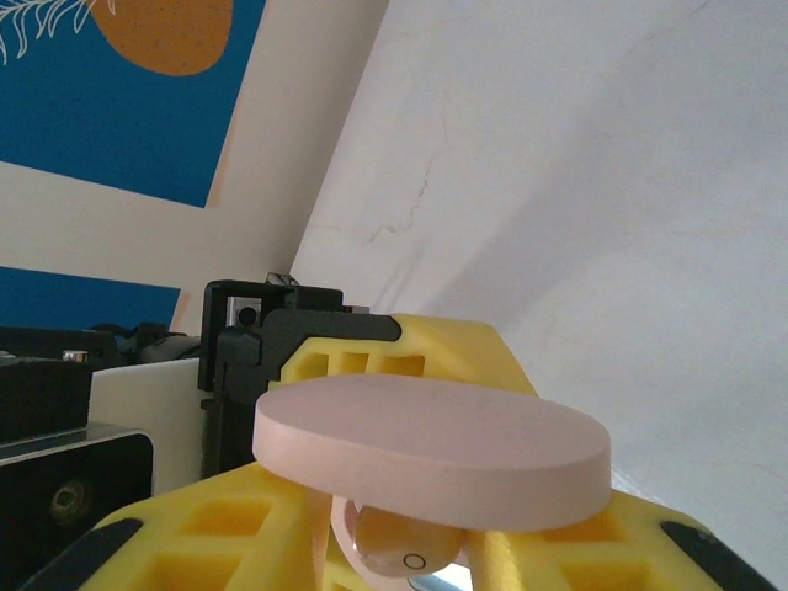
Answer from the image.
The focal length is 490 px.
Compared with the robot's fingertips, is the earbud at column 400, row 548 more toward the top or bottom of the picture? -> bottom
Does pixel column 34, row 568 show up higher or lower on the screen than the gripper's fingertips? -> lower
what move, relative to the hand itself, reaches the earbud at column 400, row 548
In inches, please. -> 0.0 inches to the right; 0.4 inches down; 0.4 inches back
